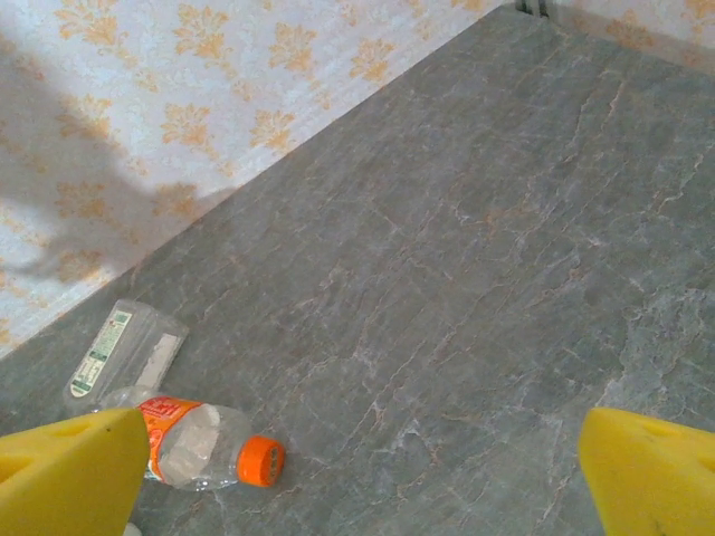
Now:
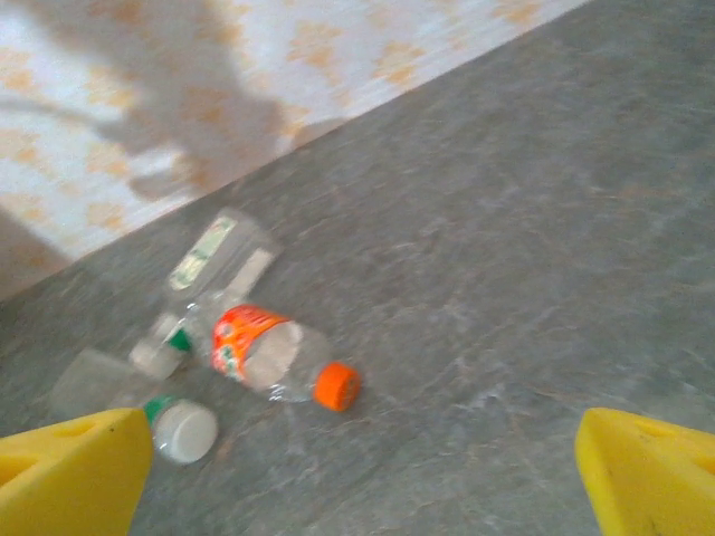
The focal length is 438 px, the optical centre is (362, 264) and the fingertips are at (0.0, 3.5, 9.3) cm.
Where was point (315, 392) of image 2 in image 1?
[239, 473]
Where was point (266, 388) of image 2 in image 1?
[189, 481]
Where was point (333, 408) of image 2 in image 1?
[260, 484]
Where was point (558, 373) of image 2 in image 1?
[463, 396]
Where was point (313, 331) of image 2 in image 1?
[230, 408]
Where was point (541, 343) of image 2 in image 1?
[444, 370]
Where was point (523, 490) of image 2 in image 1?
[452, 519]
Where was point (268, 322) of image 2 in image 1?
[180, 410]
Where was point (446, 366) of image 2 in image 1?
[364, 414]
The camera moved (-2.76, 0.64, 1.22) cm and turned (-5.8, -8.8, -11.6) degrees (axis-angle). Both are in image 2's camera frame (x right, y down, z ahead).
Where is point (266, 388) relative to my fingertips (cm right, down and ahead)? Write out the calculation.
In image 1: (189, 481)
Lens distortion: small, but the parallax is too slight for a reliable depth
Estimated depth: about 31.5 cm
Right of the camera = (x - centre x) * depth / focal length = (266 - 362) * 31.5 / 438 = -6.9 cm
Down from the camera = (y - centre y) * depth / focal length = (388 - 264) * 31.5 / 438 = 8.9 cm
From the fingertips = (right, down, depth) - fingertips = (-6.9, 8.9, 31.5) - (0.0, 3.5, 9.3) = (-6.9, 5.4, 22.2) cm
Is that point where the fingertips would close? no
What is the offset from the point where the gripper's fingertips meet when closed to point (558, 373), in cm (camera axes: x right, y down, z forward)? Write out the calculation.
In image 1: (463, 396)
Lens distortion: small
Corrected for the turn = (463, 396) rotated by (5.8, 8.8, 11.6) degrees = (507, 378)
Parallax in x = 507 - 558 = -51 px
Pixels from centre = 507 - 362 = 145 px
Depth = (focal length * move right - pixels from centre * move ahead) / parallax = (438 * (-2.76) - 145 * 1.22) / (-51) = (-1208.88 - 176.9) / (-51) = -1385.78 / (-51) = 27.2 cm
Right of the camera = (x - centre x) * depth / focal length = (558 - 362) * 27.2 / 438 = 12.2 cm
Down from the camera = (y - centre y) * depth / focal length = (373 - 264) * 27.2 / 438 = 6.8 cm
From the fingertips = (right, down, depth) - fingertips = (12.2, 6.8, 27.2) - (0.0, 3.5, 9.3) = (12.2, 3.3, 17.9) cm
Is that point where the fingertips would close? no
